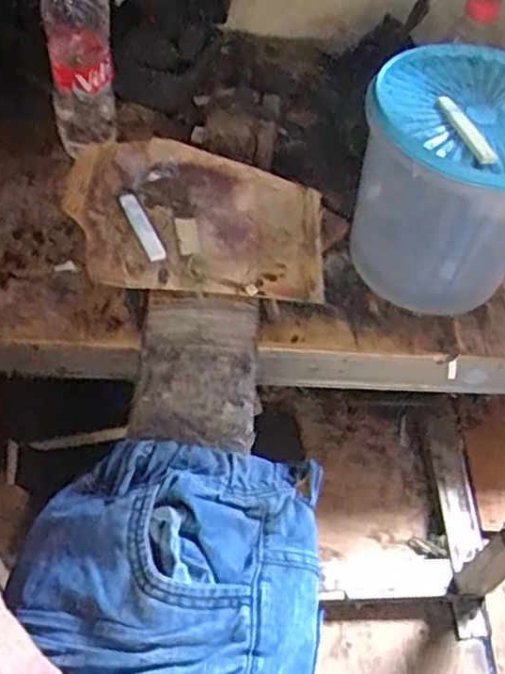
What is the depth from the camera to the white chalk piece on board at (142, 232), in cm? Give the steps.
Opposite edges: (124, 193), (160, 261)
Physical size parallel to the image plane: about 7.1 cm
Apparent size = sqrt((160 - 124)^2 + (261 - 193)^2) = 77 px
Focal length: about 700 px
Depth = focal length * physical size / apparent size = 700 * 7.1 / 77 = 64.5 cm
